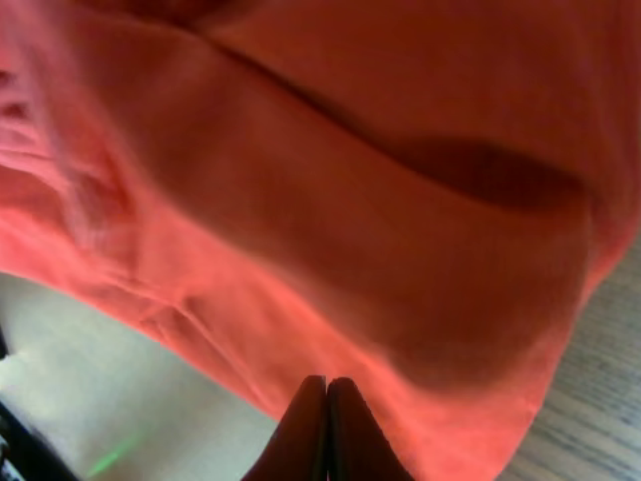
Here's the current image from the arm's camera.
The image puts the point at (323, 132) at a depth of 11.5 centimetres.
In the real scene, the point at (32, 42) and the point at (184, 325) are separated by 12.1 centimetres, point to point.
The point at (481, 229) and the point at (521, 58) are 3.8 centimetres apart.
